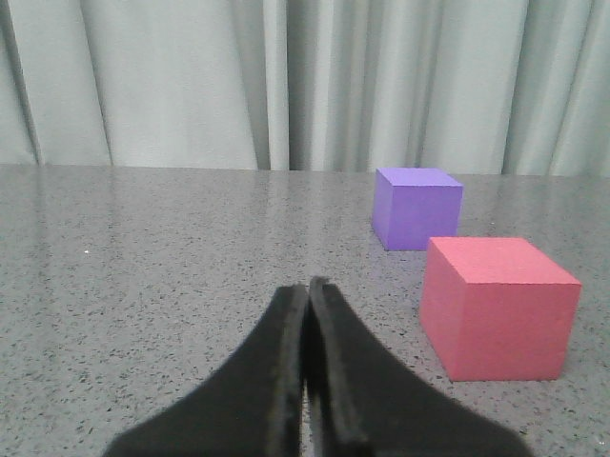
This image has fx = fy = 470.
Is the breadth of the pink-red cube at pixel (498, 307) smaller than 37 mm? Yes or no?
No.
